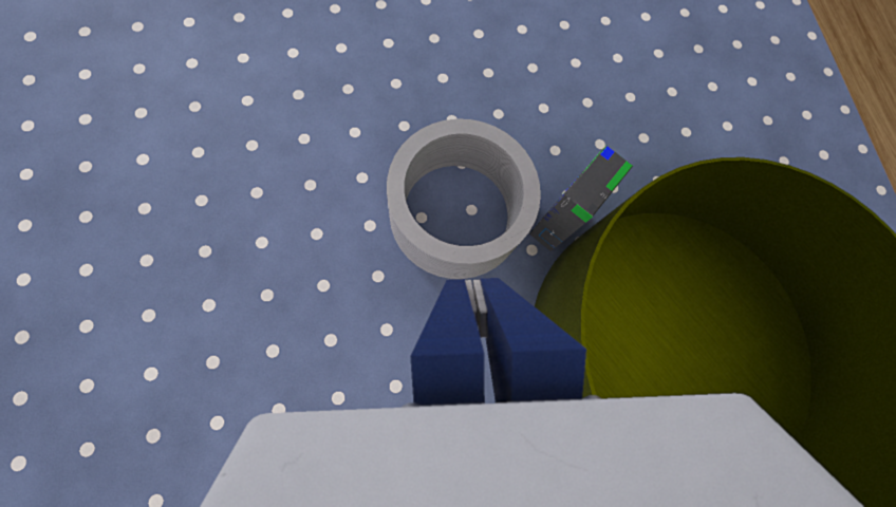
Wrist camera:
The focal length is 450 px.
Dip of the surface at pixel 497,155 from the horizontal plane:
90°
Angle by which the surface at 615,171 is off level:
0°
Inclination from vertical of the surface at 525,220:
90°
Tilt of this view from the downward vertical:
15°
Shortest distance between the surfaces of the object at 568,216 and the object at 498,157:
0.7 cm
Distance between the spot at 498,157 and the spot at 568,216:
6.7 cm
